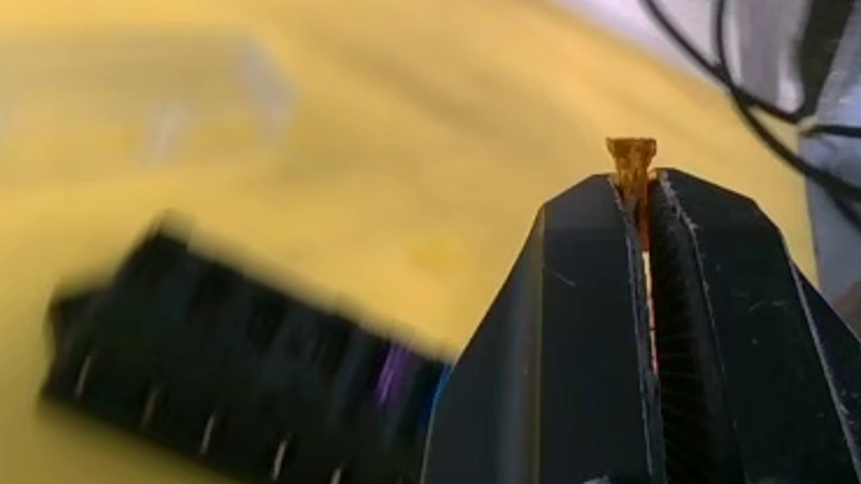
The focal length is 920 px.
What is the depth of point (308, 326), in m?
0.225
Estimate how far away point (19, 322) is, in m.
0.219
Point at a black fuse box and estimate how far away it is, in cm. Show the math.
Position in the image: (189, 354)
Edge pixels: (209, 467), (283, 291)
Apparent size = sqrt((283 - 209)^2 + (467 - 291)^2) = 191 px
True size ≈ 4.3 cm
Distance = focal length * true size / apparent size = 920 * 4.3 / 191 = 20.7 cm
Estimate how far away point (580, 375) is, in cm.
6.3
